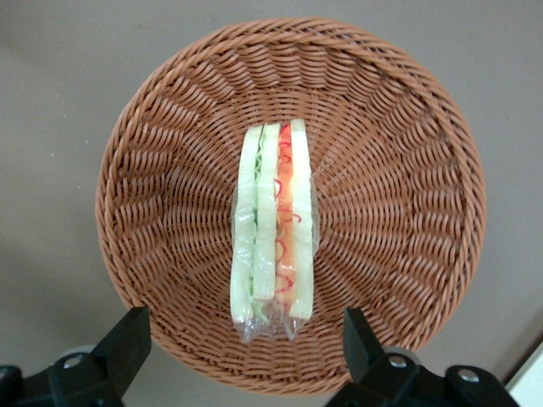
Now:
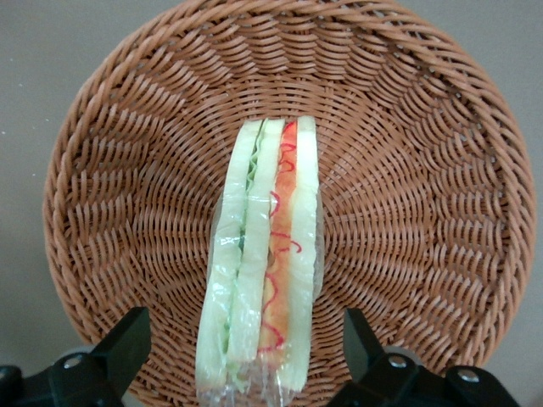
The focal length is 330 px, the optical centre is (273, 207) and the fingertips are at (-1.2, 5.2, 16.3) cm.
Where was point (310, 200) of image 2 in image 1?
[305, 183]
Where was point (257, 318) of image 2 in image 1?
[273, 267]
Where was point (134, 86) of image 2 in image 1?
[160, 108]
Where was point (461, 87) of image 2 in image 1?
[414, 86]
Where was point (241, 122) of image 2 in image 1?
[245, 128]
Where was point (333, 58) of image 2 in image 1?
[314, 71]
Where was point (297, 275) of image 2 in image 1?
[299, 238]
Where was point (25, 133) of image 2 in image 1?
[69, 154]
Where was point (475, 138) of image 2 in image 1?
[430, 123]
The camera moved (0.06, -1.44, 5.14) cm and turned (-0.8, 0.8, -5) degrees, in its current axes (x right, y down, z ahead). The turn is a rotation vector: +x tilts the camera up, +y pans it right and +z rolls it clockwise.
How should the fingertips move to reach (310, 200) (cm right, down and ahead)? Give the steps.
Same point in image 1: (305, 183)
Lens distortion: small
Without the rotation = (305, 183) rotated by (0.8, -0.8, 5) degrees = (303, 181)
Parallax in y = 181 - 200 = -19 px
Pixels from centre = 181 - 207 = -26 px
Depth = (focal length × move down - pixels from centre × move ahead) / parallax = (330 × (-1.44) - (-26) × 5.14) / (-19) = (-475.2 - (-133.64)) / (-19) = -341.56 / (-19) = 18.0 cm
Right of the camera = (x - centre x) × depth / focal length = (310 - 273) × 18.0 / 330 = 2.0 cm
Down from the camera = (y - centre y) × depth / focal length = (200 - 207) × 18.0 / 330 = -0.4 cm
From the fingertips = (right, down, depth) - fingertips = (2.0, -0.4, 18.0) - (-1.2, 5.2, 16.3) = (3.2, -5.6, 1.7) cm
Between the fingers? no
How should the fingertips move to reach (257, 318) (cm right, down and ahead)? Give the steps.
Same point in image 1: (273, 267)
Lens distortion: small
Without the rotation = (273, 267) rotated by (0.8, -0.8, 5) degrees = (263, 262)
Parallax in y = 262 - 318 = -56 px
Pixels from centre = 262 - 207 = 55 px
Depth = (focal length × move down - pixels from centre × move ahead) / parallax = (330 × (-1.44) - 55 × 5.14) / (-56) = (-475.2 - 282.7) / (-56) = -757.9 / (-56) = 13.5 cm
Right of the camera = (x - centre x) × depth / focal length = (257 - 273) × 13.5 / 330 = -0.7 cm
Down from the camera = (y - centre y) × depth / focal length = (318 - 207) × 13.5 / 330 = 4.5 cm
From the fingertips = (right, down, depth) - fingertips = (-0.7, 4.5, 13.5) - (-1.2, 5.2, 16.3) = (0.5, -0.7, -2.8) cm
Between the fingers? maybe
